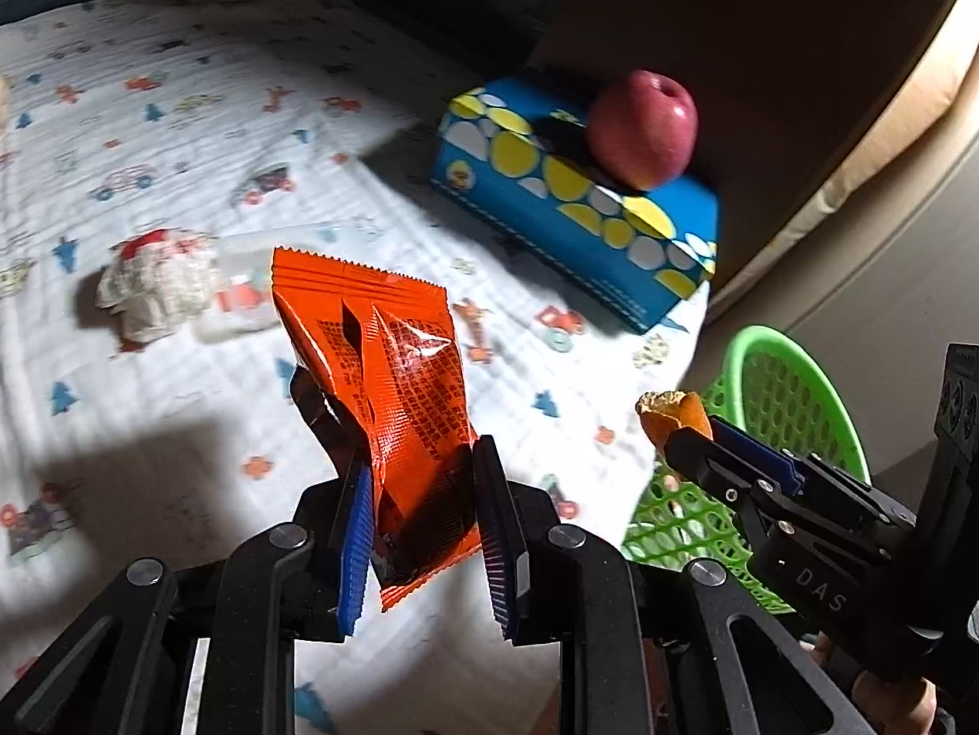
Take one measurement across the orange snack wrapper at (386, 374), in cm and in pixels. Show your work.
True span ≈ 8.4 cm
Endpoints: (347, 263), (454, 563)
Apparent span = √((454 − 347)² + (563 − 263)²) = 319 px
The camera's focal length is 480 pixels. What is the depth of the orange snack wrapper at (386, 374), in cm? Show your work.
Distance from the camera = focal length × true span / apparent span = 480 × 8.4 / 319 = 12.6 cm
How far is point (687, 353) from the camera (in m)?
0.34
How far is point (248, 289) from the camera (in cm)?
26.5
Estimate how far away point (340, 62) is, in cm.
46.8
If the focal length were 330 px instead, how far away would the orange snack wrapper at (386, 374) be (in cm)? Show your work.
Distance from the camera = focal length × true span / apparent span = 330 × 8.4 / 319 = 8.7 cm
